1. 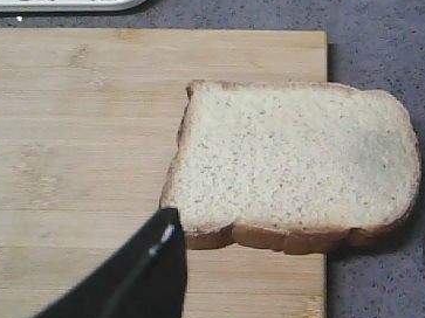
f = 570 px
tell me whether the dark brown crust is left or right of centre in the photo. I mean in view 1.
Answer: right
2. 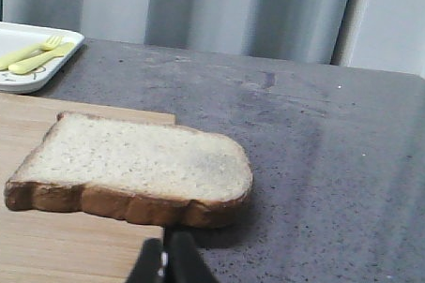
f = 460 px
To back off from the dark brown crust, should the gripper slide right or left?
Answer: right
